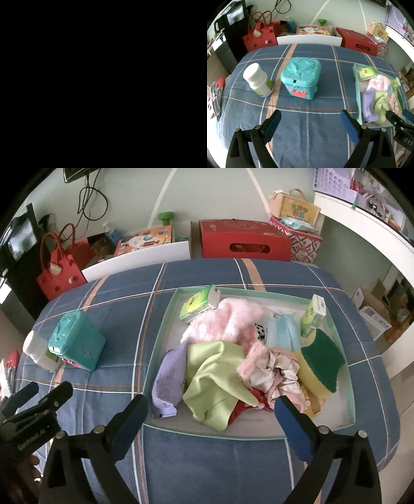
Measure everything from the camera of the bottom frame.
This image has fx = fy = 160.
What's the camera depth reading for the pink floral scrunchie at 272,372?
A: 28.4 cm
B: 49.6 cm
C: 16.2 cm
C
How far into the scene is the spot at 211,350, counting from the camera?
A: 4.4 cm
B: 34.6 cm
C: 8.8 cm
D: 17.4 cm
D
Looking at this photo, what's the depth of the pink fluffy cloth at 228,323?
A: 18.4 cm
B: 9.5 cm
A
